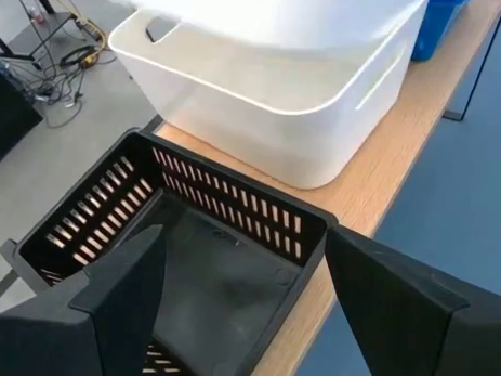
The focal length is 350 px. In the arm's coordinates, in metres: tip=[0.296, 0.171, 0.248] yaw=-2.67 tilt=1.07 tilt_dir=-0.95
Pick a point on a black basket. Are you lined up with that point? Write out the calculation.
Black basket: at (244, 233)
Spot straight below the gripper: (285, 342)
Offset right in the picture ≈ -0.017 m
Offset up in the picture ≈ 0.064 m
Picture right, in the arm's axes = (cos(yaw), sin(yaw)) = (cos(-2.67), sin(-2.67)) = (-0.891, -0.454)
Picture up, in the arm's axes = (-sin(yaw), cos(yaw)) = (0.454, -0.891)
Move = offset right × picture right + offset up × picture up = -0.017 × (-0.891, -0.454) + 0.064 × (0.454, -0.891) = (0.044, -0.049) m
Target = tip + move = (0.296, 0.171) + (0.044, -0.049) = (0.340, 0.122) m
Distance to move = √(0.044² + (-0.049)²) = 0.066 m
Lined up (within 0.02 m)? 0.066 ≥ 0.02, so no
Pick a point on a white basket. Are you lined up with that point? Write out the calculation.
White basket: at (299, 119)
Spot straight below the gripper: (285, 342)
Offset right in the picture ≈ 0.027 m
Offset up in the picture ≈ 0.077 m
Picture right, in the arm's axes = (cos(yaw), sin(yaw)) = (cos(-2.67), sin(-2.67)) = (-0.891, -0.454)
Picture up, in the arm's axes = (-sin(yaw), cos(yaw)) = (0.454, -0.891)
Move = offset right × picture right + offset up × picture up = 0.027 × (-0.891, -0.454) + 0.077 × (0.454, -0.891) = (0.011, -0.081) m
Target = tip + move = (0.296, 0.171) + (0.011, -0.081) = (0.307, 0.090) m
Distance to move = √(0.011² + (-0.081)²) = 0.082 m
Lined up (within 0.02 m)? 0.082 ≥ 0.02, so no
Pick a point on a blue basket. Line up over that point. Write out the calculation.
Blue basket: at (433, 30)
Spot straight below the gripper: (285, 342)
Offset right in the picture ≈ 0.136 m
Offset up in the picture ≈ 0.188 m
Picture right, in the arm's axes = (cos(yaw), sin(yaw)) = (cos(-2.67), sin(-2.67)) = (-0.891, -0.454)
Picture up, in the arm's axes = (-sin(yaw), cos(yaw)) = (0.454, -0.891)
Move = offset right × picture right + offset up × picture up = 0.136 × (-0.891, -0.454) + 0.188 × (0.454, -0.891) = (-0.036, -0.229) m
Target = tip + move = (0.296, 0.171) + (-0.036, -0.229) = (0.260, -0.058) m
Distance to move = √((-0.036)² + (-0.229)²) = 0.232 m
Lined up already (within 0.02 m)? 0.232 ≥ 0.02, so no
